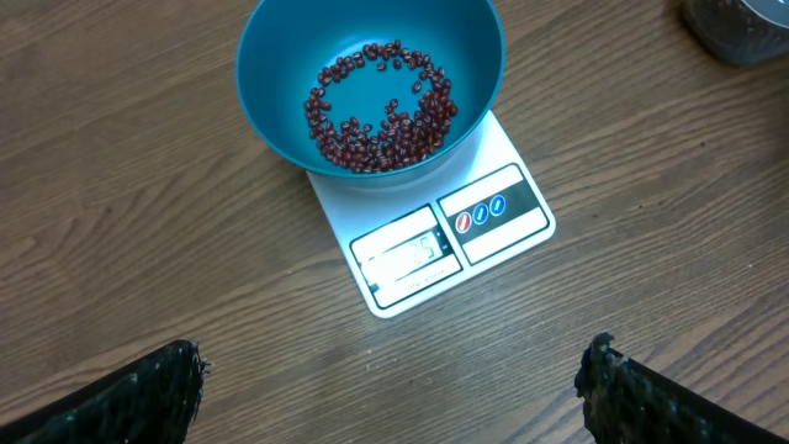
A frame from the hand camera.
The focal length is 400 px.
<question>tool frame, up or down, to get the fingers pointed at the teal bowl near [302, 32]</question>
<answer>up</answer>
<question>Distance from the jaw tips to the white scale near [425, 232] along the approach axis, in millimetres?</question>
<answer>192 mm</answer>
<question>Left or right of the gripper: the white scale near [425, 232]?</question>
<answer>right</answer>
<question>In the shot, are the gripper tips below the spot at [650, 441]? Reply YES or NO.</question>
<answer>NO</answer>
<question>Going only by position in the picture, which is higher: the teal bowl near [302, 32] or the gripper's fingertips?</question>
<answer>the teal bowl near [302, 32]</answer>
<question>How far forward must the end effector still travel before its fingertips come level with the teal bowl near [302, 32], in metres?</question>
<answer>0.249 m</answer>
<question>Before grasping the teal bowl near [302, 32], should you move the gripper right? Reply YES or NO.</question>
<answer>NO</answer>
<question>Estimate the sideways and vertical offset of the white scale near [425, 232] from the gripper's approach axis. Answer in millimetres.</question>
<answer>right by 22 mm / down by 64 mm</answer>
